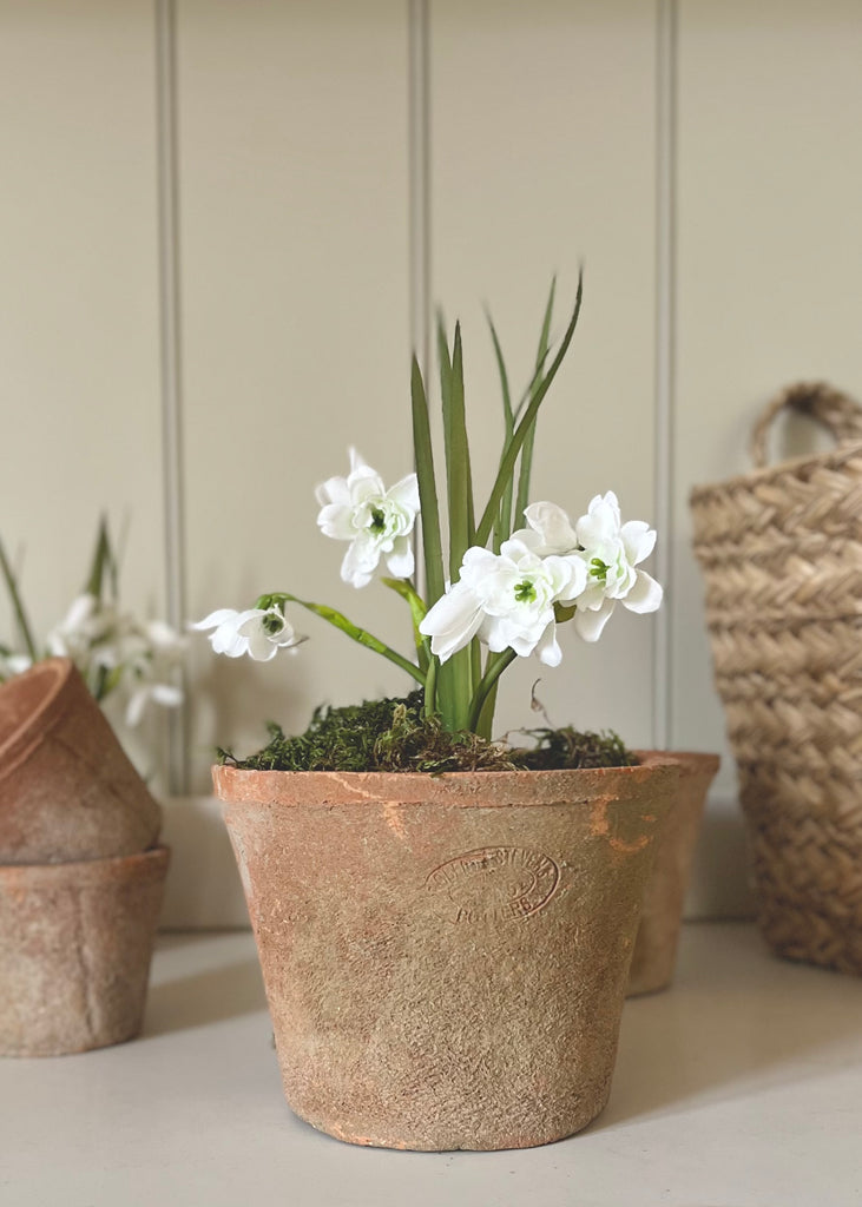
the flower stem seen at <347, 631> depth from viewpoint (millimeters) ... 512
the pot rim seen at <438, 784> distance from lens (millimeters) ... 455
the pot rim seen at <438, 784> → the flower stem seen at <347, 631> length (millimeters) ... 74
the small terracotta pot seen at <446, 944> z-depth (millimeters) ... 464
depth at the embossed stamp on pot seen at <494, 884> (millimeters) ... 462
